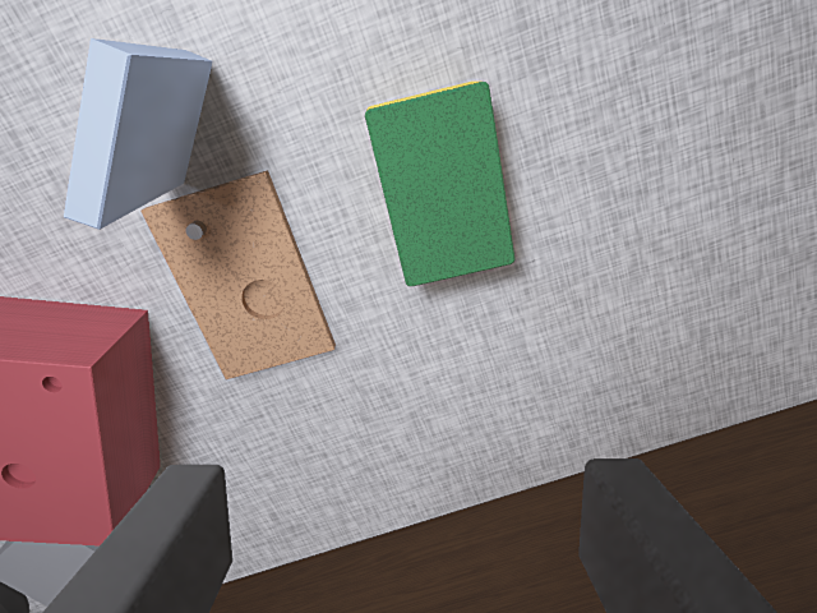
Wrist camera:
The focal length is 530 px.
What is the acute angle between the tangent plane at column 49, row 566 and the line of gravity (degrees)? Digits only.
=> 90
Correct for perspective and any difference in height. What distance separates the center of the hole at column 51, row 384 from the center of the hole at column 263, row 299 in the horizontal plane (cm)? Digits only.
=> 9
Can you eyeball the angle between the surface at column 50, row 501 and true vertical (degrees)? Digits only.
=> 90
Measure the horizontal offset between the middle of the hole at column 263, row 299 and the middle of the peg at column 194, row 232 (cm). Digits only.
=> 5
